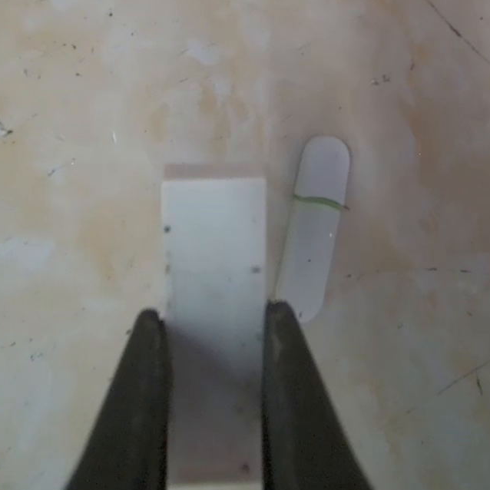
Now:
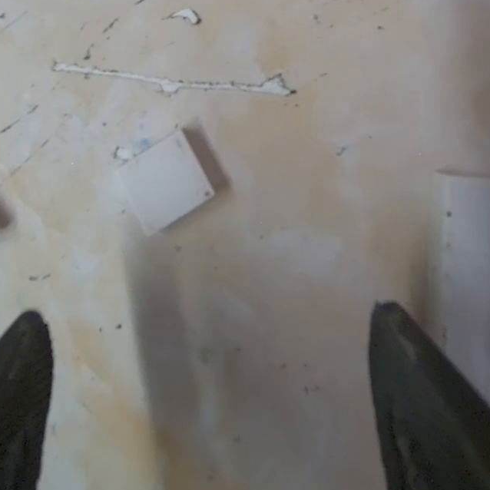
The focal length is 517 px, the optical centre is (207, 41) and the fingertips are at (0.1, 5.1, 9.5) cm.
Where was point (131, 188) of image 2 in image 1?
out of view
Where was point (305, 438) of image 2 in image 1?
[33, 394]
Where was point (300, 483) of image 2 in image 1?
[31, 428]
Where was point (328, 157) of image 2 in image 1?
[41, 178]
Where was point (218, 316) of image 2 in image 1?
out of view
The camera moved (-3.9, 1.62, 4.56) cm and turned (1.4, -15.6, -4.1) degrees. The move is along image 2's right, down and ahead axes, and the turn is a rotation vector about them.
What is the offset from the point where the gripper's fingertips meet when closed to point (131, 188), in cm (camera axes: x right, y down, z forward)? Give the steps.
Same point in image 1: out of view, so can't triangulate
Estimated depth ≈ 11.6 cm
Right of the camera ≈ -1.7 cm
Down from the camera ≈ 3.1 cm
From the fingertips = (right, down, depth) - fingertips = (-1.7, 3.1, 11.6) - (0.1, 5.1, 9.5) = (-1.8, -2.0, 2.1) cm
Between the fingers? no
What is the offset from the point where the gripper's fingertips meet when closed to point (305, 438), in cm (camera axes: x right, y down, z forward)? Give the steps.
Same point in image 1: (33, 394)
Lens distortion: small
Without the rotation = (33, 394) rotated by (-1.4, 15.6, 4.1) degrees = (155, 384)
Disparity in x = 155 - 305 = -150 px
Pixels from centre = 155 - 207 = -52 px
Depth = (focal length * move right - pixels from centre * move ahead) / disparity = (517 * (-3.9) - (-52) * 4.56) / (-150) = (-2016.3 - (-237.12)) / (-150) = -1779.18 / (-150) = 11.9 cm
Right of the camera ≈ 2.3 cm
Down from the camera ≈ 8.6 cm
From the fingertips = (right, down, depth) - fingertips = (2.3, 8.6, 11.9) - (0.1, 5.1, 9.5) = (2.2, 3.5, 2.4) cm
Between the fingers? no
